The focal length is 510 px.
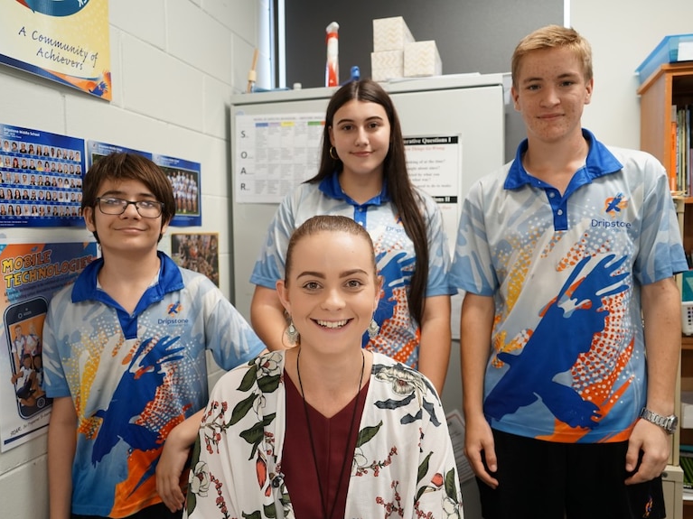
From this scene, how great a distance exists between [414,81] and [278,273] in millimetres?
1022

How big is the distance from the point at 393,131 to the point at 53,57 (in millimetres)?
905

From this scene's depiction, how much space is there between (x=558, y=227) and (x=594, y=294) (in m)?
0.18

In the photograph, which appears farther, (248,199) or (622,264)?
(248,199)

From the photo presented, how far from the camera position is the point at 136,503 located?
49.7 inches

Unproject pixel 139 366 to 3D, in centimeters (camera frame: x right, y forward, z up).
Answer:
(-52, 129, -27)

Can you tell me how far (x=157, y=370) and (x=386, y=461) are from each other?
2.10 feet

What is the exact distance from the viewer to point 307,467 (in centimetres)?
102

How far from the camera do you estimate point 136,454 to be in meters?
1.28

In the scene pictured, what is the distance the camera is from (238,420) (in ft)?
3.45

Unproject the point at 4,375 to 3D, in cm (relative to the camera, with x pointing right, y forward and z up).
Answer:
(-80, 122, -27)

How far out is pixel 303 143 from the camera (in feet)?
7.04

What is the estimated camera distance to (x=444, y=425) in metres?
1.05

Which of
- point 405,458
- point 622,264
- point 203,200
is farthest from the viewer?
point 203,200

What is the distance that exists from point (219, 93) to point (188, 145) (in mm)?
342

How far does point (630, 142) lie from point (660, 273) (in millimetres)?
1219

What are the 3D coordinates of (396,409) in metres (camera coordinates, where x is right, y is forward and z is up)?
(0.10, 1.05, -0.31)

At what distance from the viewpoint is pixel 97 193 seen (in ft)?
4.19

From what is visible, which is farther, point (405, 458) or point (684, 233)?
point (684, 233)

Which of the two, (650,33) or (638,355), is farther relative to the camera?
(650,33)

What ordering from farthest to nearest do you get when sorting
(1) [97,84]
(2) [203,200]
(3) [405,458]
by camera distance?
(2) [203,200] → (1) [97,84] → (3) [405,458]

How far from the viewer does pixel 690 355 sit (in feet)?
6.97

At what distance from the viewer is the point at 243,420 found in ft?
3.44
